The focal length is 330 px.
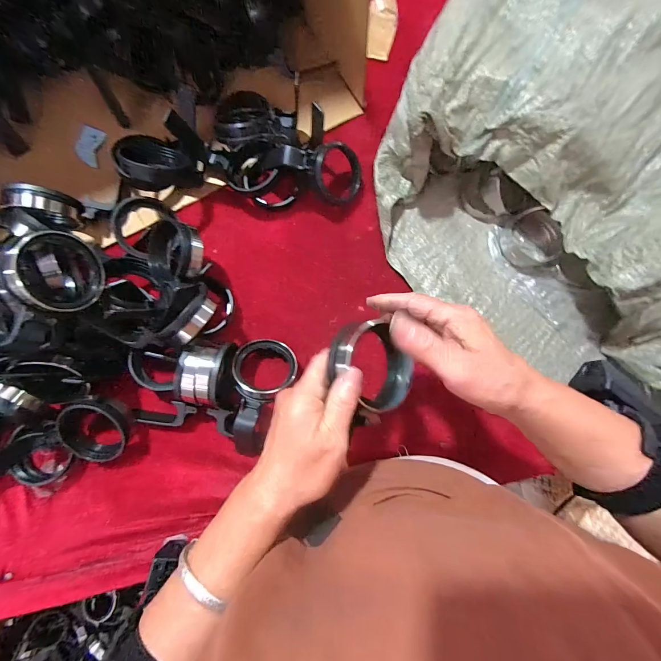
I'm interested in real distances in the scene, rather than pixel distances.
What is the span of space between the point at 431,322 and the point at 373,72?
0.420m

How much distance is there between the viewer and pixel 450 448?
37.9 cm

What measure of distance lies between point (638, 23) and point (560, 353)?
14.06 inches

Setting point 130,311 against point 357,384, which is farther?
point 130,311

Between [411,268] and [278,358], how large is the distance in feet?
0.670

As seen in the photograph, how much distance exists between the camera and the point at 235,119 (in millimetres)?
392

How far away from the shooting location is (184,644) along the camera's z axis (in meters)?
0.196

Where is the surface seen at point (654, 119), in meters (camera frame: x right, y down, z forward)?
(0.344, -0.224, 0.345)

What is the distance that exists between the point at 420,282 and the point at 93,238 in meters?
0.417

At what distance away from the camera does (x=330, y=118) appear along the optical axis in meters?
0.437

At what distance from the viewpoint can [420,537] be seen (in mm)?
193

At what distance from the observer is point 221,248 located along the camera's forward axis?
1.369 ft

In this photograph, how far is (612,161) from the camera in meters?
0.343

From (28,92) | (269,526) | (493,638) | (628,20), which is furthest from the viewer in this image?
(28,92)

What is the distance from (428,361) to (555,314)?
1.006ft

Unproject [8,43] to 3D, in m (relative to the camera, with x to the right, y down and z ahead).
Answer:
(-0.386, -0.343, 0.389)

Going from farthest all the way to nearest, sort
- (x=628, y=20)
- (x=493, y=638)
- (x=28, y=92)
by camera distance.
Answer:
(x=28, y=92) → (x=628, y=20) → (x=493, y=638)

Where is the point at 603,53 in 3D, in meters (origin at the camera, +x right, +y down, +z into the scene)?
(0.291, -0.296, 0.347)

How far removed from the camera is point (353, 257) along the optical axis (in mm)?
421

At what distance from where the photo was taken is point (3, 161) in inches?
16.61

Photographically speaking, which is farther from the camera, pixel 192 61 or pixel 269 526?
pixel 192 61

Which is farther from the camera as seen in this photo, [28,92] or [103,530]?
[28,92]

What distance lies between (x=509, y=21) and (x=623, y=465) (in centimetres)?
49.5
